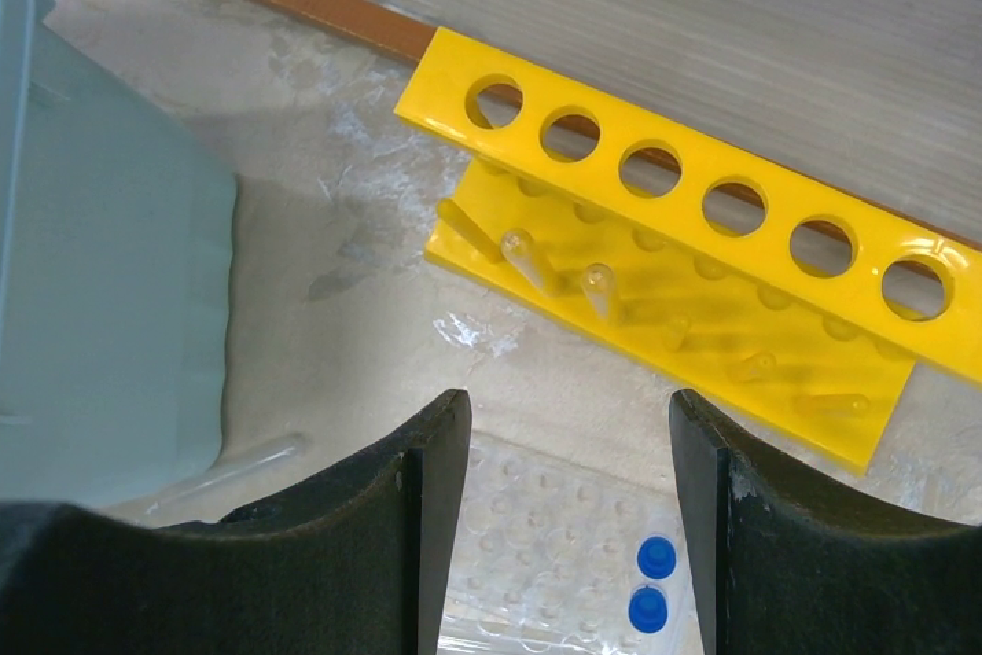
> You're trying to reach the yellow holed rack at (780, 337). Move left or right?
right
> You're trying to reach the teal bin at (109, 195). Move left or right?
left
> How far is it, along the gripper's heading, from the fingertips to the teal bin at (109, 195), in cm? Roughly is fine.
~10 centimetres
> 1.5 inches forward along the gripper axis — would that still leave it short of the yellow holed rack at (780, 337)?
yes
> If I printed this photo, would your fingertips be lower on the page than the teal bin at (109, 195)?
yes
